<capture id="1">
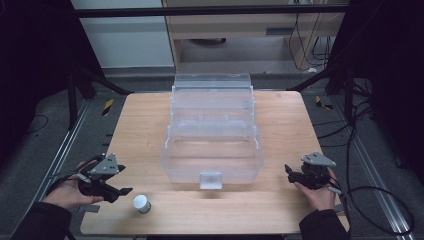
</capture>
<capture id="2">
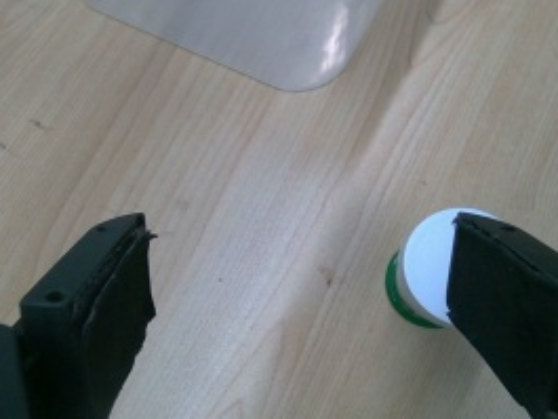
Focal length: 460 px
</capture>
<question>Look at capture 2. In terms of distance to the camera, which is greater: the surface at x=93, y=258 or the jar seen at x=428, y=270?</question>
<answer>the jar seen at x=428, y=270</answer>
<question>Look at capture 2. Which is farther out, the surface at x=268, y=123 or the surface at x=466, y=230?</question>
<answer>the surface at x=268, y=123</answer>
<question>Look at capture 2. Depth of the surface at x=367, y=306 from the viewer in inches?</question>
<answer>8.1 inches</answer>
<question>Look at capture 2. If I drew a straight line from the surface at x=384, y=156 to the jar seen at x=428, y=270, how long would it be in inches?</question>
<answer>3.2 inches</answer>
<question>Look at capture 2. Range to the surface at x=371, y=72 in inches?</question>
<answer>9.3 inches</answer>
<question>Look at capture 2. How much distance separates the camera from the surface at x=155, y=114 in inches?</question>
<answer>9.5 inches</answer>
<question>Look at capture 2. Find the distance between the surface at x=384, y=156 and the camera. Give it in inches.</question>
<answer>8.8 inches</answer>
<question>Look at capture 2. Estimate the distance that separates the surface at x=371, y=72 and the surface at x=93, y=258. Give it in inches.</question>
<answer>7.6 inches</answer>
